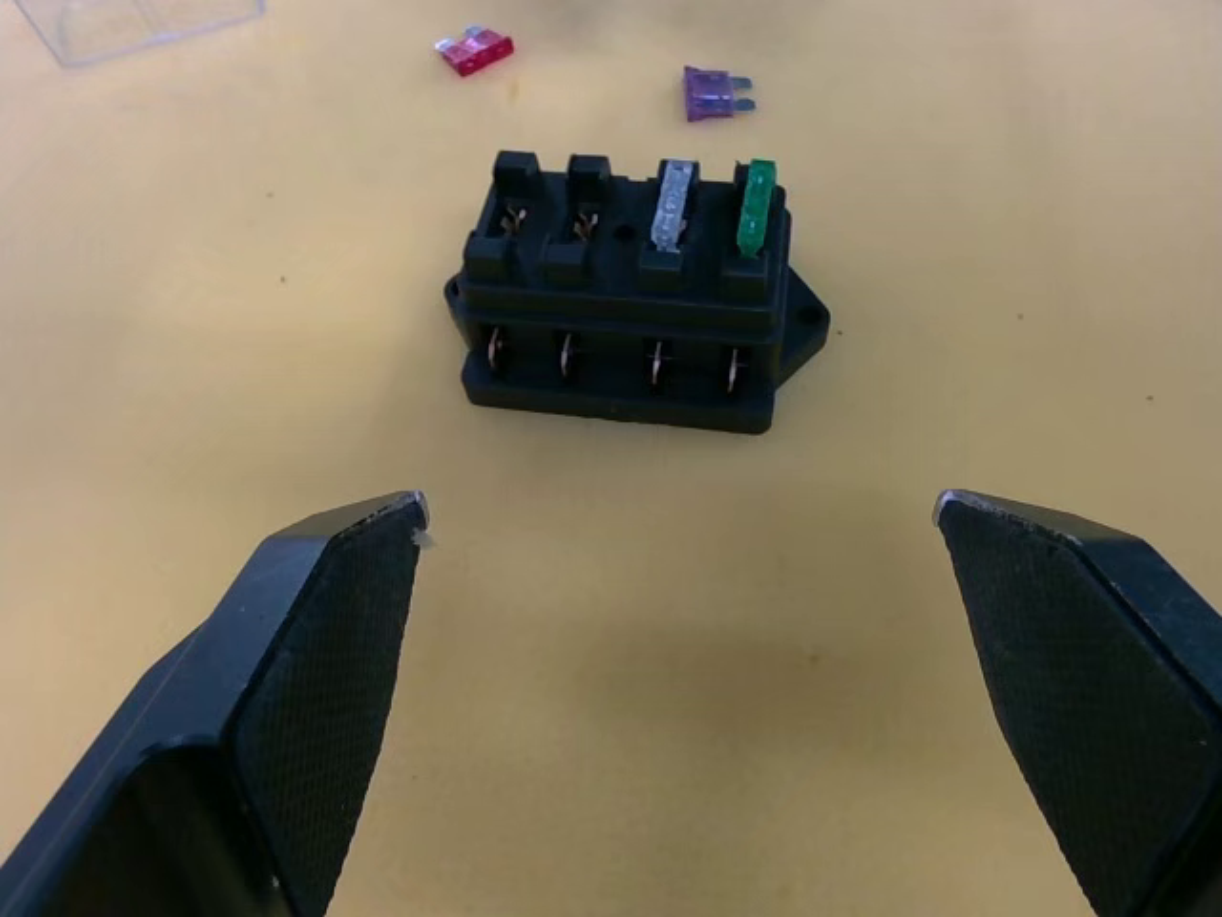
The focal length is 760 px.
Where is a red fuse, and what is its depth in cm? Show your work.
Location: (474, 50)
Edges: (446, 62), (502, 34)
Apparent span = √((502 - 446)² + (62 - 34)²) = 63 px
Real span ≈ 1.9 cm
Distance = focal length · real span / apparent span = 760 · 1.9 / 63 = 22.9 cm
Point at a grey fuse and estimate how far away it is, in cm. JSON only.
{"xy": [674, 201], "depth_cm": 13.4}
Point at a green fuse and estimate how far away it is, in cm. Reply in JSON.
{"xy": [755, 205], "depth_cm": 13.1}
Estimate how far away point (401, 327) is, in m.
0.170
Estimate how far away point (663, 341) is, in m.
0.140
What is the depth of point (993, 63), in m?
0.197
